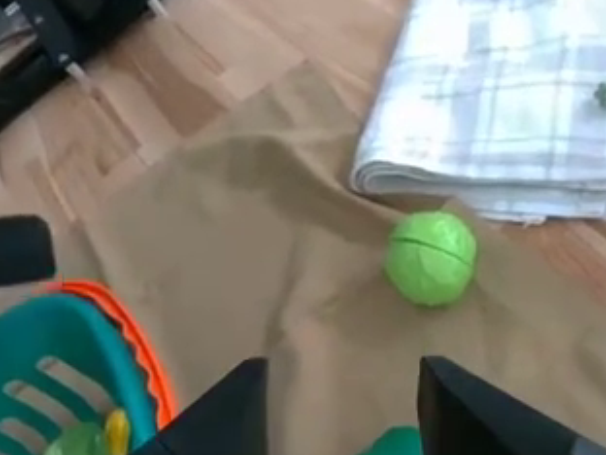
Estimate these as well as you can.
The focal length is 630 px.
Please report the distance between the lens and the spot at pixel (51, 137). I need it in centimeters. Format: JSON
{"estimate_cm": 62.3}

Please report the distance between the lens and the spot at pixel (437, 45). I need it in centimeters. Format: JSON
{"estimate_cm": 44.5}

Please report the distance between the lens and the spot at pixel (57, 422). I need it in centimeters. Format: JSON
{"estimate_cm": 40.3}

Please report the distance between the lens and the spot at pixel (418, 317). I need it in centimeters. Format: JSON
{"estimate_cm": 36.0}

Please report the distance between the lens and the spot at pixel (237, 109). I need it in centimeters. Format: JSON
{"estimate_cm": 52.9}

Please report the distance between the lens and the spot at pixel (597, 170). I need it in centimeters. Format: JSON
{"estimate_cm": 34.7}

